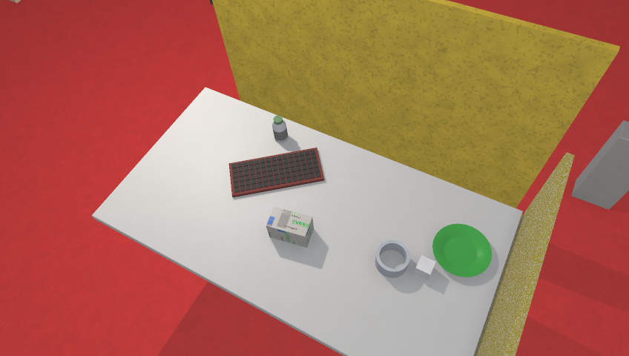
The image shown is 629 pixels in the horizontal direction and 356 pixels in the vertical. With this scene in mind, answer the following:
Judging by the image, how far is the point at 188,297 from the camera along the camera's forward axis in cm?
201.8

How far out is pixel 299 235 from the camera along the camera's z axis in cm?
129.3

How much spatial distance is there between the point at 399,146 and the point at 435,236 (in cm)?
49.1

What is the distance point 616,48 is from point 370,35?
63.2 centimetres

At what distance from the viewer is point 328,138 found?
1.570 m

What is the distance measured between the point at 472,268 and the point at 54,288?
6.023ft

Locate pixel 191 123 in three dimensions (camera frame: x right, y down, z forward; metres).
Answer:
(-0.444, -0.197, 1.642)

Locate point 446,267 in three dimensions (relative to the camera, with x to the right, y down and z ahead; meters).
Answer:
(0.373, 0.252, 1.279)

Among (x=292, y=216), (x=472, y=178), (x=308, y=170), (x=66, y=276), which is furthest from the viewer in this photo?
(x=66, y=276)

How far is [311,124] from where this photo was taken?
1902 mm

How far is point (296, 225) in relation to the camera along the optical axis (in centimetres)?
130.8

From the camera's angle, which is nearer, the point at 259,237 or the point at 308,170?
the point at 259,237

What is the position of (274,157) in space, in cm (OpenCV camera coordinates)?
(-13.3, -6.8, 151.8)

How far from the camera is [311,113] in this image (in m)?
1.835

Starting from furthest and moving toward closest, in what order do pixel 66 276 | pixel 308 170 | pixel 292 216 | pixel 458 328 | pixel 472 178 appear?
pixel 66 276 → pixel 472 178 → pixel 308 170 → pixel 292 216 → pixel 458 328

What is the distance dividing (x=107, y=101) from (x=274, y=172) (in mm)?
1690

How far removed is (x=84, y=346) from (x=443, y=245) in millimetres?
1566

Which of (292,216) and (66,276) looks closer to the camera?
(292,216)

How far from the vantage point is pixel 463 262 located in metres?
1.296

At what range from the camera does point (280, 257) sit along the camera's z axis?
52.76 inches

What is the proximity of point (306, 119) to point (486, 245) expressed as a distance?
897 millimetres

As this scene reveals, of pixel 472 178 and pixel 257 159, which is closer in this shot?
pixel 257 159

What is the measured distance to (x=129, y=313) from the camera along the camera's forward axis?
199.3 cm
